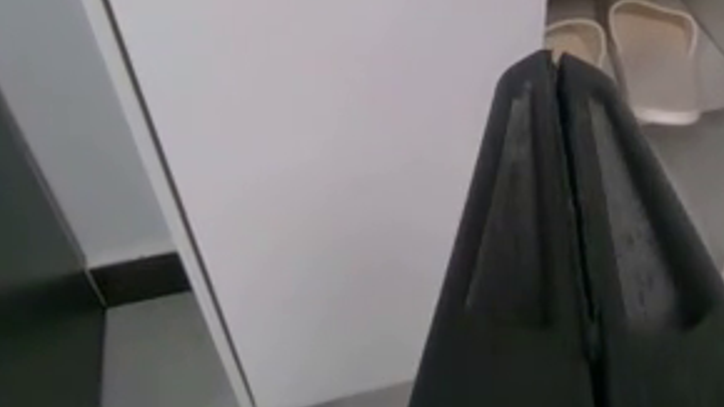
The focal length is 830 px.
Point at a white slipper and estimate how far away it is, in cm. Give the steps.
Location: (650, 21)
Opposite edges: (615, 59), (698, 39)
Size in pixels = √((698 − 615)² + (59 − 39)²) = 85 px
Actual size ≈ 8.2 cm
Distance = focal length × actual size ÷ size in pixels = 830 × 8.2 ÷ 85 = 80.1 cm
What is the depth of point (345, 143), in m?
0.528
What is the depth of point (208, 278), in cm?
58.1
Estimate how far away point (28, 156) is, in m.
0.803
